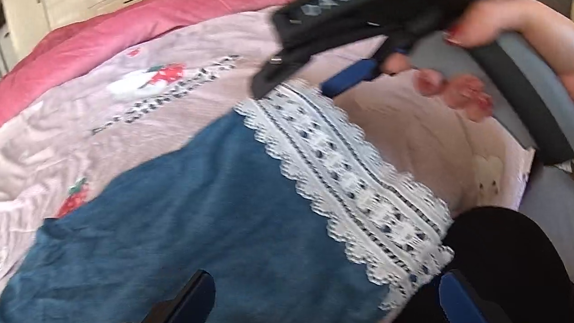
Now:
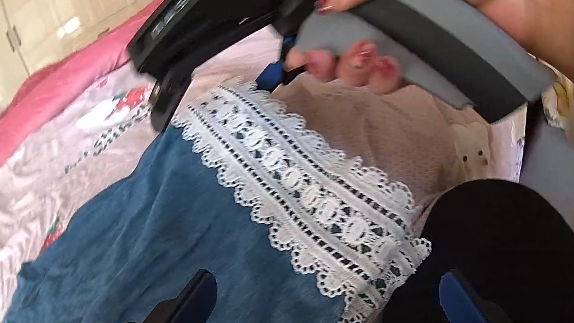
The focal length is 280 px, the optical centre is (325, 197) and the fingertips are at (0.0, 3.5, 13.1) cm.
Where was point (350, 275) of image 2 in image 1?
[395, 268]
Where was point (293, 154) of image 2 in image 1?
[352, 160]
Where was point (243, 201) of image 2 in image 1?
[304, 194]
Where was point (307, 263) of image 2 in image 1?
[360, 254]
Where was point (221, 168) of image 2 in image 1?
[285, 161]
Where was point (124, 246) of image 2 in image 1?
[179, 218]
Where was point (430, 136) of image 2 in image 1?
[457, 163]
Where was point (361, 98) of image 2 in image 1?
[404, 121]
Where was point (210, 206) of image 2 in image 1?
[273, 194]
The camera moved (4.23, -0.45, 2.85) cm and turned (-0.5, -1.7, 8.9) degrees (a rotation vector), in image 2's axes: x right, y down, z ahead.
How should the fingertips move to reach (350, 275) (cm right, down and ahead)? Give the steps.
Match in image 1: (395, 268)
Lens distortion: small
Without the rotation = (395, 268) rotated by (0.5, 1.7, -8.9) degrees = (414, 254)
Parallax in x = 414 - 350 = 64 px
Pixels from centre = 414 - 325 = 89 px
Depth = (focal length * move right - pixels from centre * move ahead) / parallax = (280 * 4.23 - 89 * 2.85) / 64 = (1184.4 - 253.65) / 64 = 930.75 / 64 = 14.5 cm
Right of the camera = (x - centre x) * depth / focal length = (350 - 325) * 14.5 / 280 = 1.3 cm
Down from the camera = (y - centre y) * depth / focal length = (275 - 197) * 14.5 / 280 = 4.0 cm
Offset = (right, down, depth) - fingertips = (1.3, 4.0, 14.5) - (0.0, 3.5, 13.1) = (1.3, 0.5, 1.4) cm
Would closing now pinch that exact spot? maybe
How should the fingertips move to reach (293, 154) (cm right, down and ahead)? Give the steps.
Match in image 1: (352, 160)
Lens distortion: small
Without the rotation = (352, 160) rotated by (0.5, 1.7, -8.9) degrees = (354, 153)
Parallax in x = 354 - 293 = 61 px
Pixels from centre = 354 - 325 = 29 px
Depth = (focal length * move right - pixels from centre * move ahead) / parallax = (280 * 4.23 - 29 * 2.85) / 61 = (1184.4 - 82.65) / 61 = 1101.75 / 61 = 18.1 cm
Right of the camera = (x - centre x) * depth / focal length = (293 - 325) * 18.1 / 280 = -2.1 cm
Down from the camera = (y - centre y) * depth / focal length = (154 - 197) * 18.1 / 280 = -2.8 cm
Offset = (right, down, depth) - fingertips = (-2.1, -2.8, 18.1) - (0.0, 3.5, 13.1) = (-2.1, -6.3, 5.0) cm
Would closing now pinch that exact spot? no
